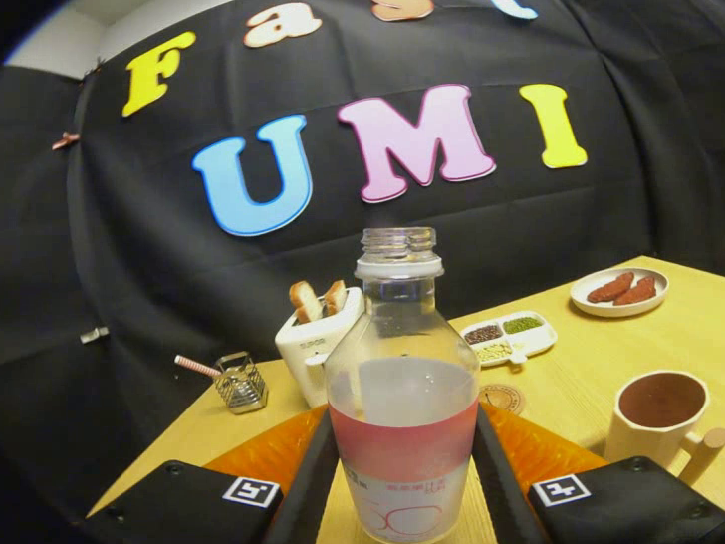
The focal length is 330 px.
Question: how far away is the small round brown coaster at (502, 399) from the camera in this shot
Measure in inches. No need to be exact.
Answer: 14 in

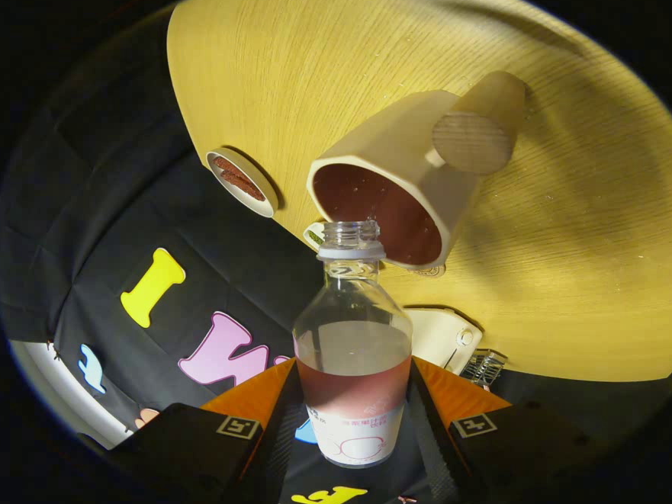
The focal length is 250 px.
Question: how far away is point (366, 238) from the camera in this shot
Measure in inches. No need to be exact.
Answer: 4 in

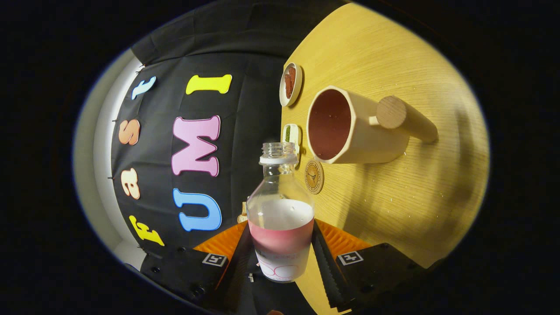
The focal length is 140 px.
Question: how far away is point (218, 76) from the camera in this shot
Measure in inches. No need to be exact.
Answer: 25 in

